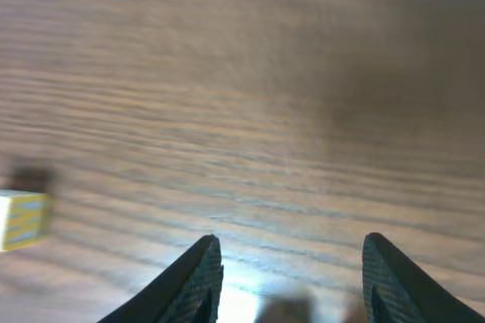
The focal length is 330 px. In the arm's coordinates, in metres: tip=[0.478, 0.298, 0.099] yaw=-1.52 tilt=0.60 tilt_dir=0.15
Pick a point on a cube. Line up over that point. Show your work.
Cube: at (4, 211)
Where the gripper would land: (300, 226)
Error right in the picture ≈ -0.159 m
Error up in the picture ≈ 0.008 m
Picture right, in the arm's axes = (cos(yaw), sin(yaw)) = (cos(-1.52), sin(-1.52)) = (0.051, -0.999)
Picture up, in the arm's axes = (-sin(yaw), cos(yaw)) = (0.999, 0.051)
Move = error right * picture right + error up * picture up = -0.159 * (0.051, -0.999) + 0.008 * (0.999, 0.051) = (0.000, 0.159) m
Target = tip + move = (0.478, 0.298) + (0.000, 0.159) = (0.478, 0.457) m
Length of the move = sqrt(0.000^2 + 0.159^2) = 0.159 m
Lined up already (within 0.02 m)? 0.159 >= 0.02, so no
